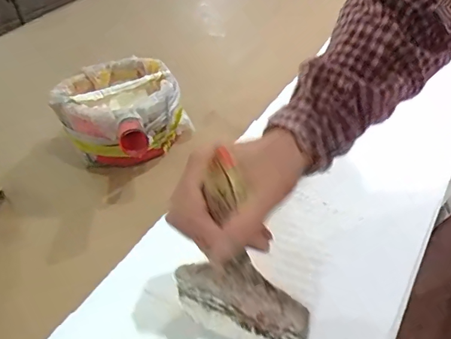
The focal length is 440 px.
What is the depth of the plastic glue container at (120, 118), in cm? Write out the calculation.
Edges: (64, 128), (180, 88)
True span: about 20.1 cm
Span in the image = sqrt((180 - 64)^2 + (128 - 88)^2) = 123 px
Distance = focal length * true span / span in the image = 440 * 20.1 / 123 = 71.9 cm
